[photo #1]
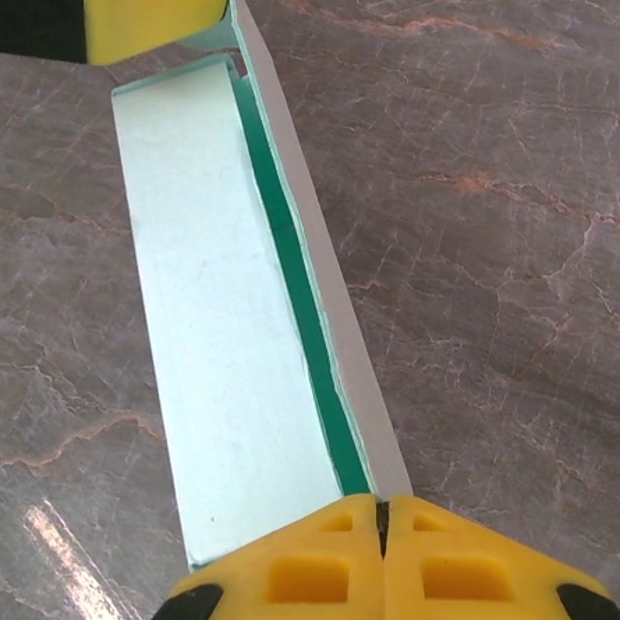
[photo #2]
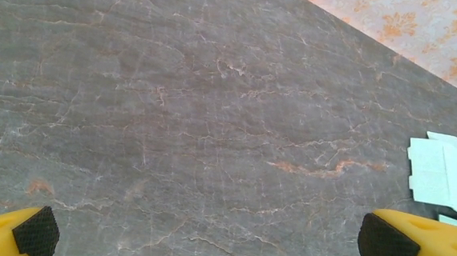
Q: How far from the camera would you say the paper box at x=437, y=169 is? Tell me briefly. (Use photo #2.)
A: I'd say 409 mm.
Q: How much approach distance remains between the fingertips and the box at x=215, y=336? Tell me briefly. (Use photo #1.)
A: The box at x=215, y=336: 55 mm.
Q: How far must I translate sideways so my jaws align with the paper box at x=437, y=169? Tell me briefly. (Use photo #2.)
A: Around 299 mm right.
